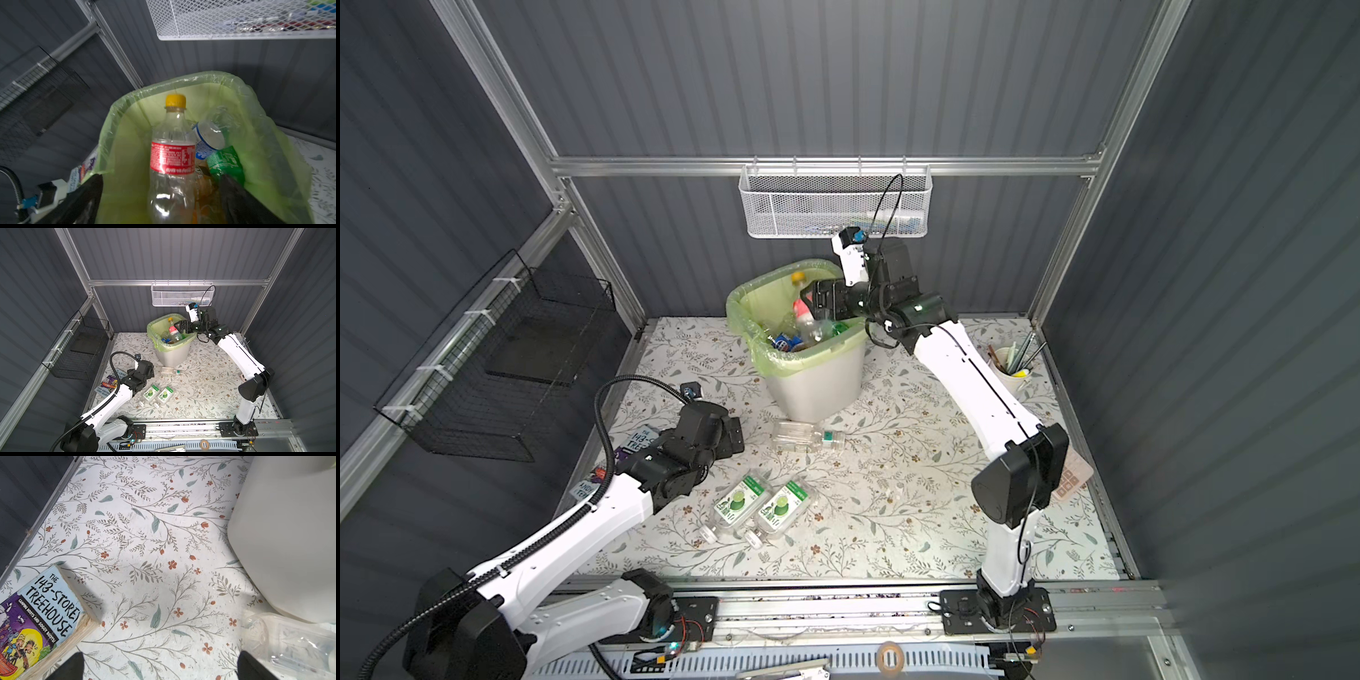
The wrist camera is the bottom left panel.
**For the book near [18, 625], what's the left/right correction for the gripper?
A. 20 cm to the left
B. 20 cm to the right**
A

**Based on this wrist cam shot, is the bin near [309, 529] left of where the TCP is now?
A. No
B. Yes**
A

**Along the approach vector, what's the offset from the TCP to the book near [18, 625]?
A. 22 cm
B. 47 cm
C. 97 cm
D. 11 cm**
D

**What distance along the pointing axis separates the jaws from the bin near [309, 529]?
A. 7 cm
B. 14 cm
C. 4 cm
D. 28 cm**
A

